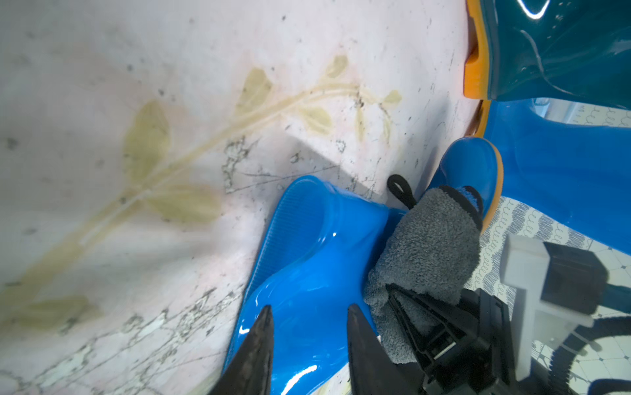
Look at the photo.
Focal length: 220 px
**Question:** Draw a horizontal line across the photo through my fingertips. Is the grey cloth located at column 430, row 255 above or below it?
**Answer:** Above.

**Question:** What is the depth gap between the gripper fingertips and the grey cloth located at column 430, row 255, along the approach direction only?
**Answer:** 76 mm.

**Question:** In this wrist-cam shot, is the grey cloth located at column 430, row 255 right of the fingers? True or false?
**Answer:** True.

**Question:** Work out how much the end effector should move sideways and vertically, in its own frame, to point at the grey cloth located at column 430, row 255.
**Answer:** Right 97 mm; down 36 mm.

